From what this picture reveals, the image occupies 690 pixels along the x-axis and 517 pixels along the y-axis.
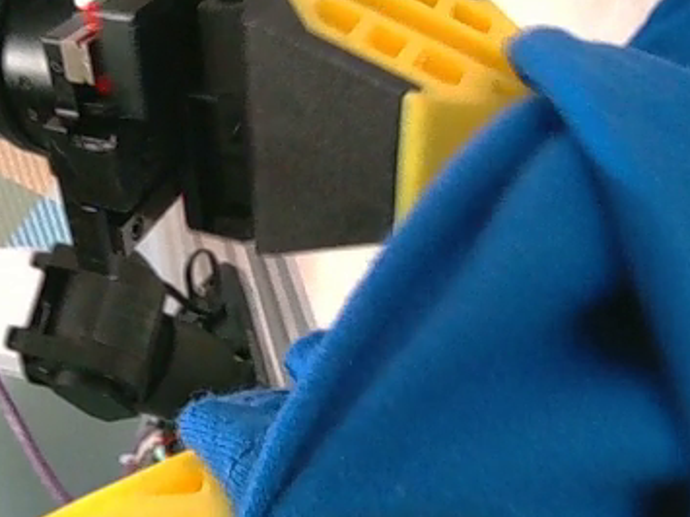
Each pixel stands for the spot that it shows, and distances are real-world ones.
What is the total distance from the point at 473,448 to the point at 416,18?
115 mm

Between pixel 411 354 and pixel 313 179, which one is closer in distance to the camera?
pixel 411 354

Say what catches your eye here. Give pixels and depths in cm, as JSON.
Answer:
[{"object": "t-shirt", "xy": [632, 315], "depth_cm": 9.9}]

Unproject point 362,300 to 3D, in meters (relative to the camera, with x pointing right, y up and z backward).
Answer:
(0.002, -0.004, -0.077)

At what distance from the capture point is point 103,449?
588 mm

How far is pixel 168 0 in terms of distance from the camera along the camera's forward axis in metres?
0.147

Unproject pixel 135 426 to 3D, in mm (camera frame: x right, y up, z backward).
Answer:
(-158, -127, -569)

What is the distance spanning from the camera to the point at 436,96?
0.148m

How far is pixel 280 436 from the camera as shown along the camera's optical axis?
0.070 metres

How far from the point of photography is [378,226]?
0.548 ft

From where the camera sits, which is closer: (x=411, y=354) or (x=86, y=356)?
(x=411, y=354)

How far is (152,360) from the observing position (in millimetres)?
429

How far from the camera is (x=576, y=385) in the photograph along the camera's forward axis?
0.297ft

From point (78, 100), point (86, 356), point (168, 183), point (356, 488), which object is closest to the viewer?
point (356, 488)

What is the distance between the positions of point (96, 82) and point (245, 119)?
0.035 meters

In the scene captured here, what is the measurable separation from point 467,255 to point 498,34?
10.2cm

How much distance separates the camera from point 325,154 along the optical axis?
160 mm

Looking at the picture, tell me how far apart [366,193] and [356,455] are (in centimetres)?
9.6
